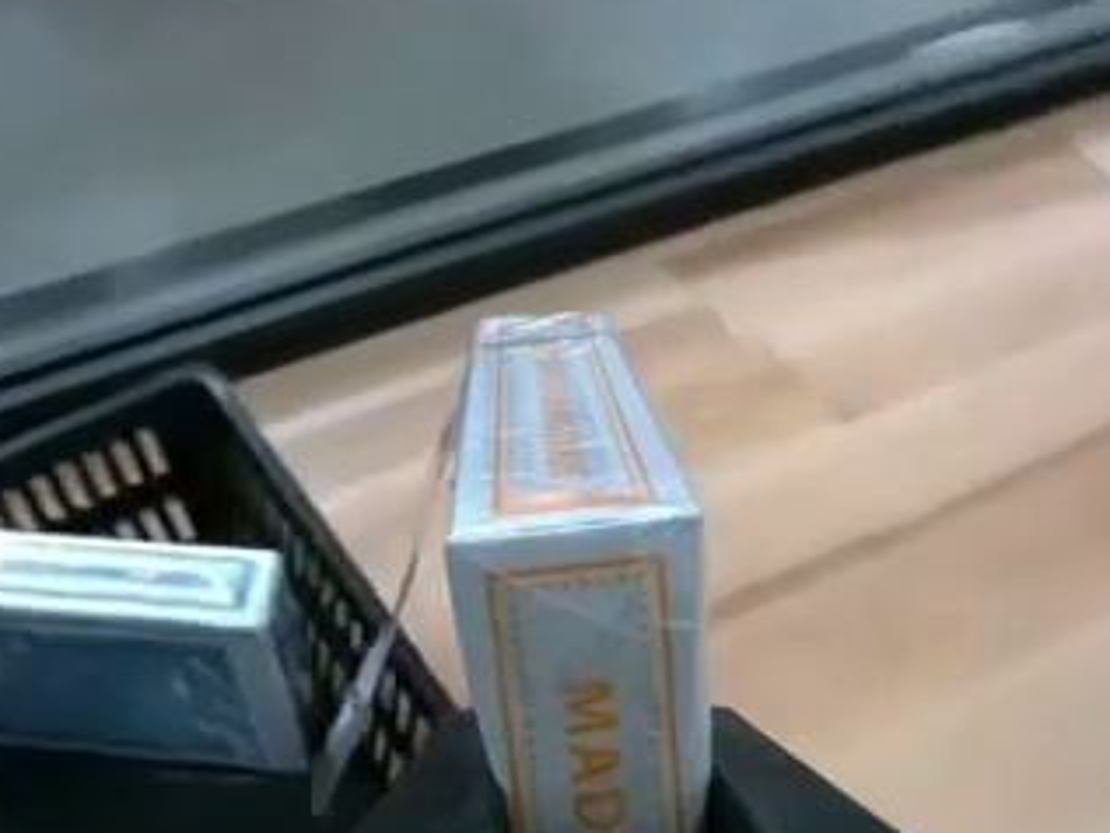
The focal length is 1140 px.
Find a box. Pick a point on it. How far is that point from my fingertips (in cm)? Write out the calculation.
Where the fingertips would meet: pixel (595, 760), depth ≈ 11.0 cm
Box: pixel (576, 530), depth ≈ 7.9 cm
Forward = object depth − fingertip depth = 7.9 − 11.0 = -3.1 cm
Right of the fingertips ≈ -0.4 cm
Down from the fingertips ≈ -2.1 cm
Straight-line distance = √(forward² + right² + down²) = √((-3.1)² + (-0.4)² + (-2.1)²) = 3.8 cm
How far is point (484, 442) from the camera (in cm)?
10.0
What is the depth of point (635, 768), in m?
0.084
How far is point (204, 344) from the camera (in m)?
0.339
